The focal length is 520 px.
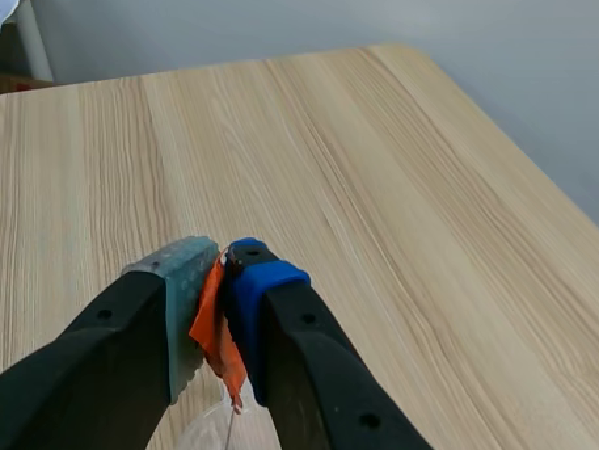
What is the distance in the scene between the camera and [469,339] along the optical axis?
0.415 meters

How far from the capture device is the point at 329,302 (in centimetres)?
43.1

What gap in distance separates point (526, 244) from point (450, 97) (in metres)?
0.246

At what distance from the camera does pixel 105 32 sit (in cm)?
86.5

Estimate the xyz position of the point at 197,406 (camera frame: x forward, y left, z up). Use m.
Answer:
(0.360, 0.074, -0.130)

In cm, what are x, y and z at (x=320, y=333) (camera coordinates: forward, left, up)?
(8.3, -0.3, -1.8)

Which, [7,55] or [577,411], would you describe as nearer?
[577,411]

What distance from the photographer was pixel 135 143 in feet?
1.840

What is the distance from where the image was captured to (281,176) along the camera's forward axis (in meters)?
0.538

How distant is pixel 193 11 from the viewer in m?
0.802

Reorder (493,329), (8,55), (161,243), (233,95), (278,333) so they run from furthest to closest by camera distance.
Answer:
(8,55) → (233,95) → (161,243) → (493,329) → (278,333)

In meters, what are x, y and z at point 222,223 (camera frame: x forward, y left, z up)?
(0.486, 0.074, 0.001)

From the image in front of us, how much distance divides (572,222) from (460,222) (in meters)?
0.112

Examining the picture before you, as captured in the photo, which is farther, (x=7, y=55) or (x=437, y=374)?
(x=7, y=55)

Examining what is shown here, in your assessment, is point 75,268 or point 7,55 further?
point 7,55

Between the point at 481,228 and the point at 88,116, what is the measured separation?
1.476 ft

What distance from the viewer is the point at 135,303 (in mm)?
90

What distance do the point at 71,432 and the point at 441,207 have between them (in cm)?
48.5

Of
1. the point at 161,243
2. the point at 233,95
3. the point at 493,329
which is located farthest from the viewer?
the point at 233,95

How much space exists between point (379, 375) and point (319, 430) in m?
0.337

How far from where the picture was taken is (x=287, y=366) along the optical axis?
0.085 meters

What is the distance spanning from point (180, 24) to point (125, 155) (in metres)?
0.370

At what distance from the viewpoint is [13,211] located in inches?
18.83
